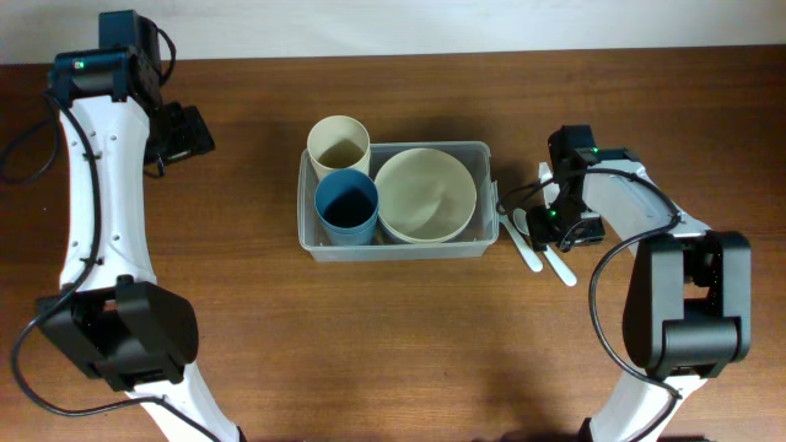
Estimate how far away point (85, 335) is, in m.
0.463
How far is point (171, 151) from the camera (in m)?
0.696
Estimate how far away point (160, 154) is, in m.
0.685
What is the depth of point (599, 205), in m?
0.657
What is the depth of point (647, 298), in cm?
50.3
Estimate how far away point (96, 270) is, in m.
0.461
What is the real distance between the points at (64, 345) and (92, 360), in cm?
3.0
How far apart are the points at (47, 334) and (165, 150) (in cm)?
29.3
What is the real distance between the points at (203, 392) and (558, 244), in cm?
54.2
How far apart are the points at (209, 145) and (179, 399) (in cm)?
32.6
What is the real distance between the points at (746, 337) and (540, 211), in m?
0.395
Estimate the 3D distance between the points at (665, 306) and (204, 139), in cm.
56.9
